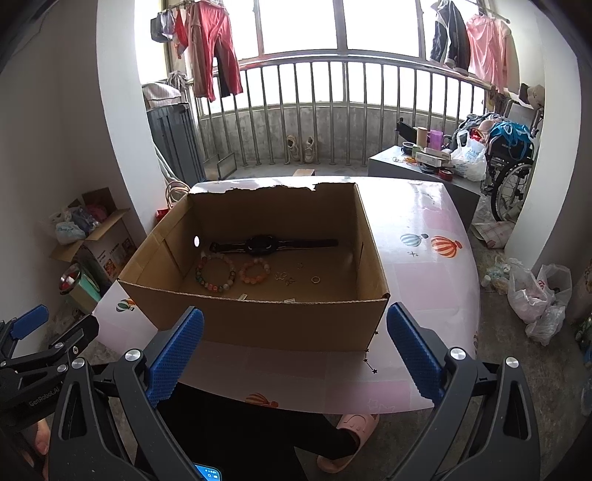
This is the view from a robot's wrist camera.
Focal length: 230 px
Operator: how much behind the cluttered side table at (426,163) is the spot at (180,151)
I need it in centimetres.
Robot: 47.6 cm
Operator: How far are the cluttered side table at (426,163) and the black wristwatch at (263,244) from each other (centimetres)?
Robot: 89.1 cm
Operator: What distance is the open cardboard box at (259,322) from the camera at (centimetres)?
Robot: 21.2 cm
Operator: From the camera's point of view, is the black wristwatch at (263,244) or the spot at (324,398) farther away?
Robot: the black wristwatch at (263,244)
